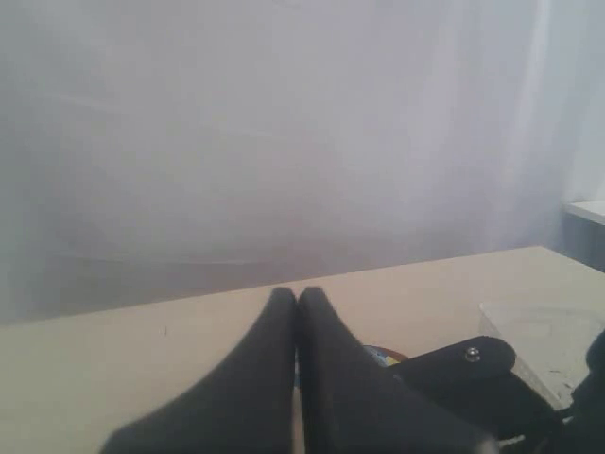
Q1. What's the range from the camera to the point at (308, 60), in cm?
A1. Around 74.7 centimetres

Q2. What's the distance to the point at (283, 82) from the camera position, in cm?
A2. Around 74.6 centimetres

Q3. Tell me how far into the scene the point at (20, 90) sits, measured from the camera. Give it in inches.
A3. Around 24.5 inches

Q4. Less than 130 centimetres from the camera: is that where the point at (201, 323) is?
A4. Yes

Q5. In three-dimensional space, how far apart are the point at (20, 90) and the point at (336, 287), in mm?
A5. Around 544 millimetres

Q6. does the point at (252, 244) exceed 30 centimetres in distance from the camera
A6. Yes

